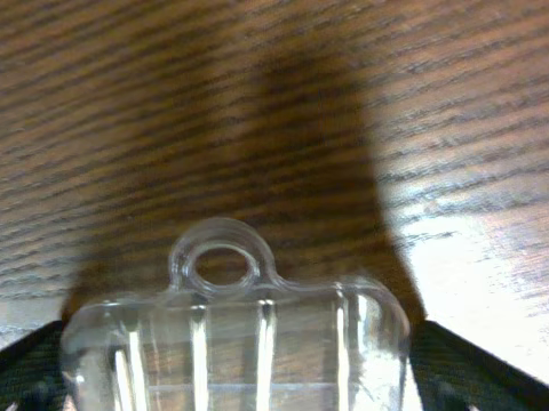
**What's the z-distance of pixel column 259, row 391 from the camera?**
The camera is 8.5 centimetres from pixel column 259, row 391.

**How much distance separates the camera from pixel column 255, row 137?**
Roughly 7.2 centimetres.

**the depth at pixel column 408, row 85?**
The depth is 7.1 centimetres.

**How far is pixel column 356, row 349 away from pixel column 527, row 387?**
I get 3.1 centimetres.

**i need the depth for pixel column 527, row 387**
Close to 6.5 centimetres.

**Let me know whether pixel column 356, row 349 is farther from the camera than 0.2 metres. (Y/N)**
N

